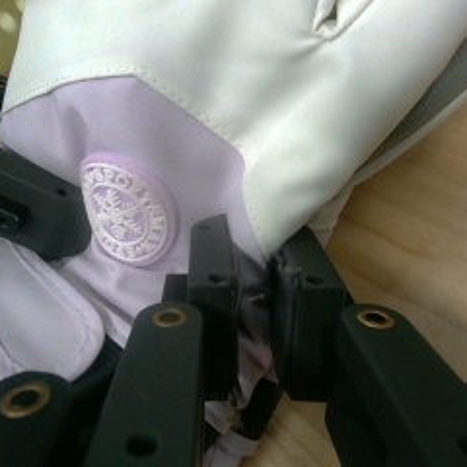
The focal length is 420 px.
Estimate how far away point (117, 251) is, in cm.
9.7
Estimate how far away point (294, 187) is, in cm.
8.3
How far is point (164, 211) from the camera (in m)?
0.091
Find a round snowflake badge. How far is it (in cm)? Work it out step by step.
Location: (129, 211)
Endpoints: (117, 156), (144, 264)
Apparent size = sqrt((144 - 117)**2 + (264 - 156)**2) = 111 px
Actual size ~ 2.4 cm
Depth = focal length * actual size / apparent size = 420 * 2.4 / 111 = 9.1 cm
